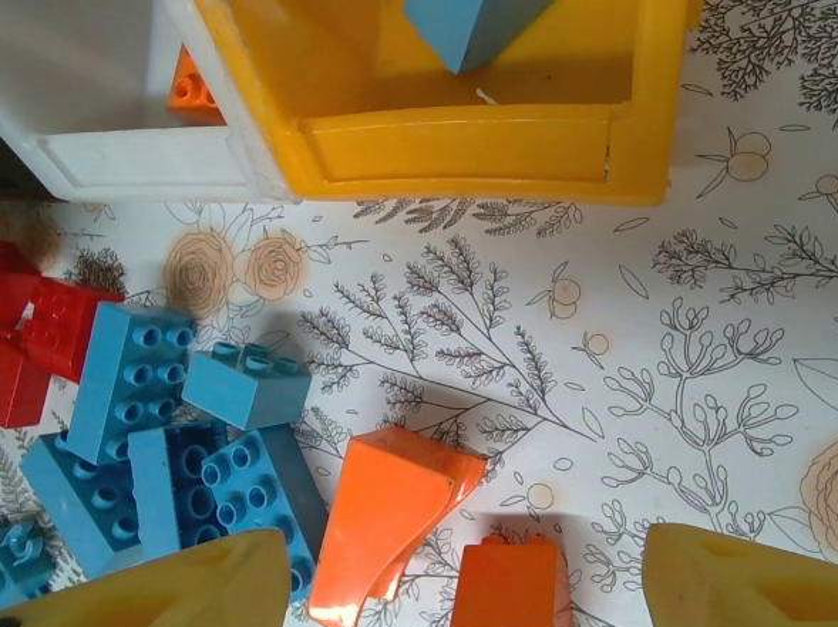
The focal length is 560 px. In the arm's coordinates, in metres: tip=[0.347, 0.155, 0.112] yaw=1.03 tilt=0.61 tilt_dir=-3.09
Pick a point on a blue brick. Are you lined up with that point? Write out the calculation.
Blue brick: pixel (134, 373)
Where the gripper would land if lowered vertically: (570, 463)
Offset right in the picture ≈ -0.164 m
Offset up in the picture ≈ 0.033 m
Picture right, in the arm's axes = (cos(yaw), sin(yaw)) = (cos(1.03), sin(1.03)) = (0.515, 0.857)
Picture up, in the arm's axes = (-sin(yaw), cos(yaw)) = (-0.857, 0.515)
Move = offset right × picture right + offset up × picture up = -0.164 × (0.515, 0.857) + 0.033 × (-0.857, 0.515) = (-0.113, -0.124) m
Goal = tip + move = (0.347, 0.155) + (-0.113, -0.124) = (0.234, 0.031) m
Length of the move = √((-0.113)² + (-0.124)²) = 0.168 m
Lined up (within 0.02 m)? 0.168 ≥ 0.02, so no
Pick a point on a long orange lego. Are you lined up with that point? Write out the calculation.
Long orange lego: pixel (403, 479)
Where the gripper would land if lowered vertically: (570, 463)
Offset right in the picture ≈ -0.046 m
Offset up in the picture ≈ -0.002 m
Picture right, in the arm's axes = (cos(yaw), sin(yaw)) = (cos(1.03), sin(1.03)) = (0.515, 0.857)
Picture up, in the arm's axes = (-sin(yaw), cos(yaw)) = (-0.857, 0.515)
Move = offset right × picture right + offset up × picture up = -0.046 × (0.515, 0.857) + (-0.002) × (-0.857, 0.515) = (-0.022, -0.040) m
Goal = tip + move = (0.347, 0.155) + (-0.022, -0.040) = (0.325, 0.115) m
Length of the move = √((-0.022)² + (-0.040)²) = 0.046 m
Lined up (within 0.02 m)? 0.046 ≥ 0.02, so no
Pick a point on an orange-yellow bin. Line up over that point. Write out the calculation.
Orange-yellow bin: pixel (299, 53)
Where the gripper would land if lowered vertically: (570, 463)
Offset right in the picture ≈ -0.069 m
Offset up in the picture ≈ 0.129 m
Picture right, in the arm's axes = (cos(yaw), sin(yaw)) = (cos(1.03), sin(1.03)) = (0.515, 0.857)
Picture up, in the arm's axes = (-sin(yaw), cos(yaw)) = (-0.857, 0.515)
Move = offset right × picture right + offset up × picture up = -0.069 × (0.515, 0.857) + 0.129 × (-0.857, 0.515) = (-0.146, 0.007) m
Goal = tip + move = (0.347, 0.155) + (-0.146, 0.007) = (0.201, 0.162) m
Length of the move = √((-0.146)² + 0.007²) = 0.146 m
Lined up already (within 0.02 m)? 0.146 ≥ 0.02, so no
